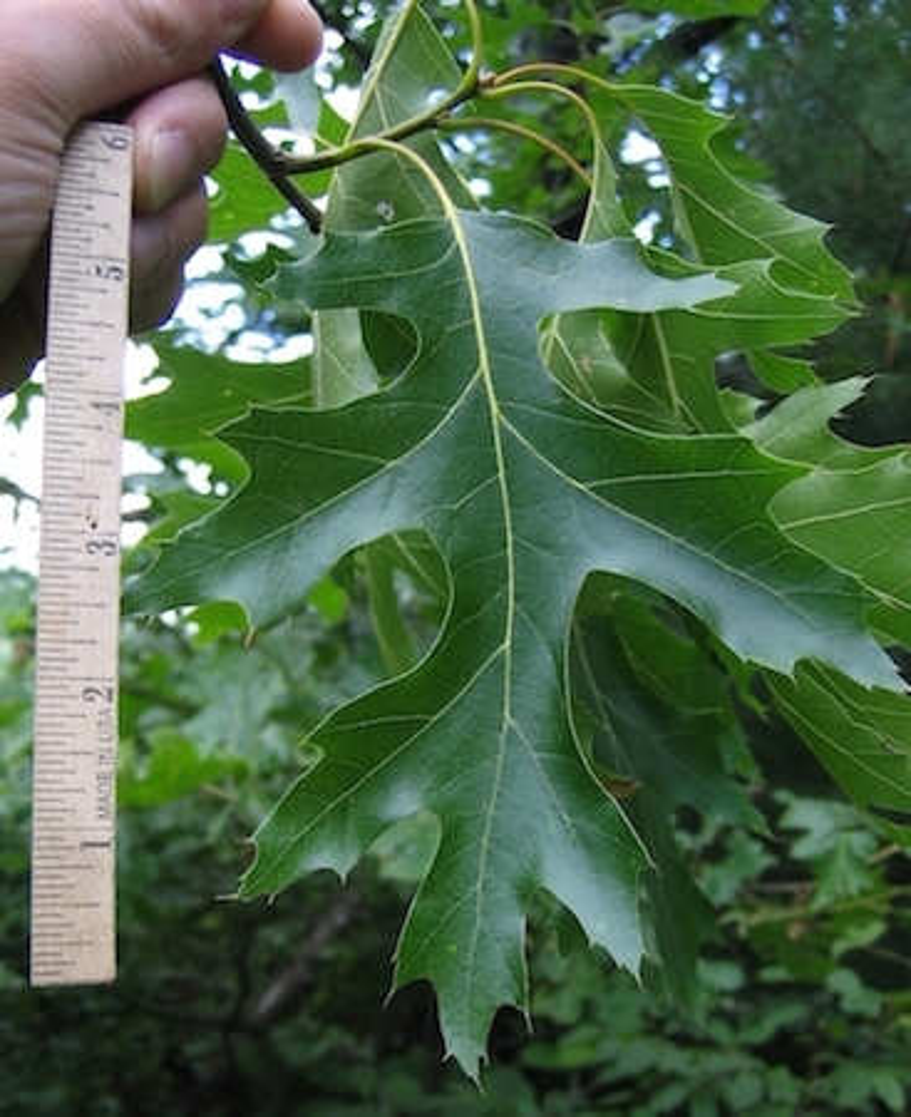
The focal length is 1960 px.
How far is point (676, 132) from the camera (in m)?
0.443
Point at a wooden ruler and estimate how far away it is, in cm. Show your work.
Pixel: (78, 562)
Opposite edges: (70, 979), (93, 122)
Apparent span = sqrt((93 - 70)**2 + (979 - 122)**2) = 857 px
Real span ~ 15.3 cm
Distance from the camera = focal length * real span / apparent span = 1960 * 15.3 / 857 = 35.0 cm
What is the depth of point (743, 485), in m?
0.369
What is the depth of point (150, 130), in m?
0.384
